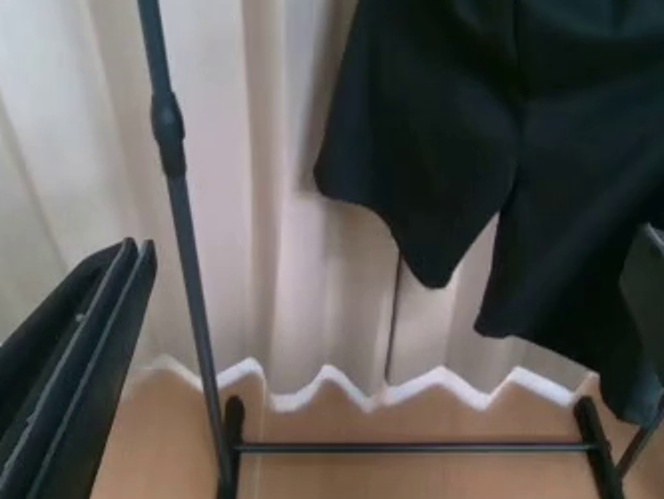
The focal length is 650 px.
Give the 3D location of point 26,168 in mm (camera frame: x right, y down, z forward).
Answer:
(-494, -130, 1072)

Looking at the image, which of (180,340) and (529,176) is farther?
(180,340)

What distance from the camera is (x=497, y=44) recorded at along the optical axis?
23.64 inches

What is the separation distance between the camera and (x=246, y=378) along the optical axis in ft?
4.789

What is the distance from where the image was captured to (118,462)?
4.325 feet

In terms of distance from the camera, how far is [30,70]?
3.122 feet

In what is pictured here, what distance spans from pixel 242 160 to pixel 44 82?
0.306m

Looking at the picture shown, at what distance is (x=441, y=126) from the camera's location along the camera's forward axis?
0.724 metres

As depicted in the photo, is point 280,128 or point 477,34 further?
point 280,128

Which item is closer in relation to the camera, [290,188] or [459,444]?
[290,188]

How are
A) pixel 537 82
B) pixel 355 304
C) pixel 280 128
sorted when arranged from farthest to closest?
pixel 355 304 → pixel 280 128 → pixel 537 82

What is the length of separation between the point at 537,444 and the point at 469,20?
100.6cm

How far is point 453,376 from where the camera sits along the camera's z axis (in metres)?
1.462

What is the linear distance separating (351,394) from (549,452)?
17.19 inches

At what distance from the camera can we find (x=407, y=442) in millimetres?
1351

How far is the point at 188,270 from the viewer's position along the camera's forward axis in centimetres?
82.8

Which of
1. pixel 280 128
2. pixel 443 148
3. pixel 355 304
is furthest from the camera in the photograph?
pixel 355 304

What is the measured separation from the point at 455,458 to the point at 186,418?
578 mm

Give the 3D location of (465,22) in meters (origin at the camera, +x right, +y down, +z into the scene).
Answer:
(0.125, -0.211, 0.619)

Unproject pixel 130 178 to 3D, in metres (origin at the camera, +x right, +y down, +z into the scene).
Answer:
(-0.329, -0.115, 1.083)

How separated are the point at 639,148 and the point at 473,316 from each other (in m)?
0.790

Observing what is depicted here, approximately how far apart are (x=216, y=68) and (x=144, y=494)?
832mm

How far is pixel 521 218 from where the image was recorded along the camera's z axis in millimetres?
692
